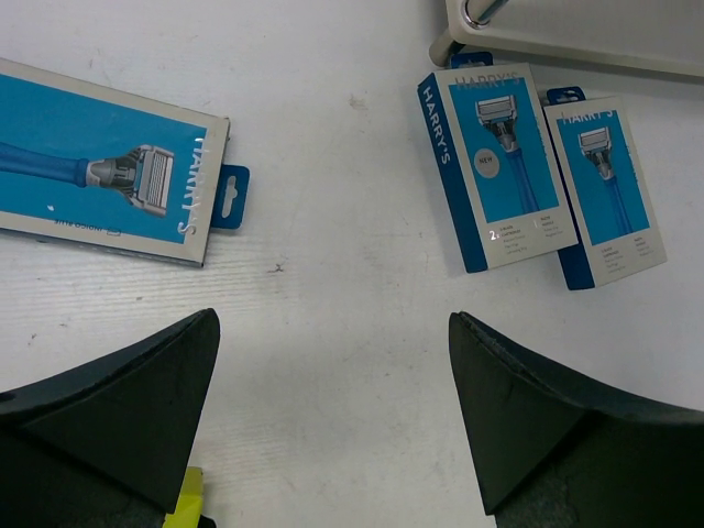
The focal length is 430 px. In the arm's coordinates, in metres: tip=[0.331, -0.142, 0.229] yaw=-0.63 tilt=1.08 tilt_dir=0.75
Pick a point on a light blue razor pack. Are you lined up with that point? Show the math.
Light blue razor pack: pixel (619, 244)
Spot straight below the gripper: (256, 330)
Gap right in the picture ≈ 0.361 m
Gap up in the picture ≈ 0.092 m
Picture right, in the arm's axes = (cos(yaw), sin(yaw)) = (cos(-0.63), sin(-0.63)) = (0.808, -0.589)
Picture up, in the arm's axes = (-sin(yaw), cos(yaw)) = (0.589, 0.808)
Move = gap right × picture right + gap up × picture up = 0.361 × (0.808, -0.589) + 0.092 × (0.589, 0.808) = (0.346, -0.138) m
Goal = tip + move = (0.331, -0.142) + (0.346, -0.138) = (0.677, -0.280) m
Distance to move = √(0.346² + (-0.138)²) = 0.373 m
Lined up (within 0.02 m)? 0.373 ≥ 0.02, so no
